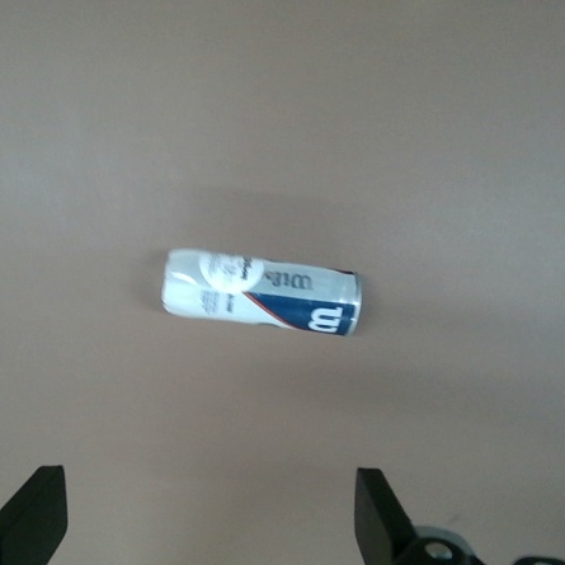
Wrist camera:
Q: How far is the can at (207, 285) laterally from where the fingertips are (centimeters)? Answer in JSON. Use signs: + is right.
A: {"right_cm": -2.6}
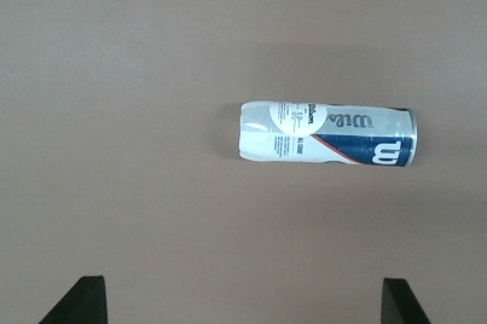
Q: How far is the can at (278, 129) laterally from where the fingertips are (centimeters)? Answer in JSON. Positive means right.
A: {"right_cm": 1.6}
